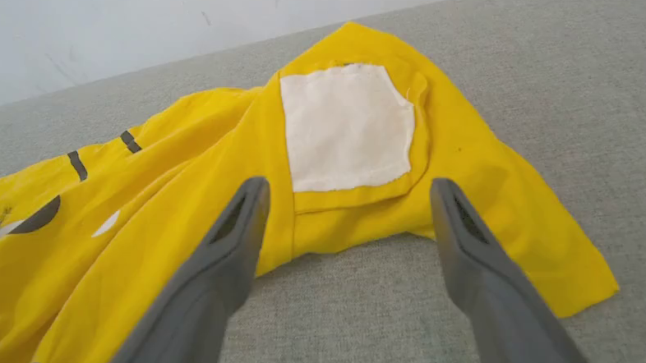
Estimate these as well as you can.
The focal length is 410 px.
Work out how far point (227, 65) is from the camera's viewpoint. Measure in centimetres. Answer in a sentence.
Looking through the camera, point (227, 65) is about 38.6 centimetres away.
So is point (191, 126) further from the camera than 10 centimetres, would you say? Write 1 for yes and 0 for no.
1
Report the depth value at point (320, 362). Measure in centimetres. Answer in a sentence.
Looking through the camera, point (320, 362) is about 16.5 centimetres away.
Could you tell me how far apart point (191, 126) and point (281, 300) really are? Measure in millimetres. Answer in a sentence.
Measured in 3D, the distance from point (191, 126) to point (281, 300) is 104 millimetres.
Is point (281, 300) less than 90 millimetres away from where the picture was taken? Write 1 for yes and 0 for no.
0
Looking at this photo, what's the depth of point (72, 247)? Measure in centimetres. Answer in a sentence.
In this image, the depth of point (72, 247) is roughly 20.3 centimetres.
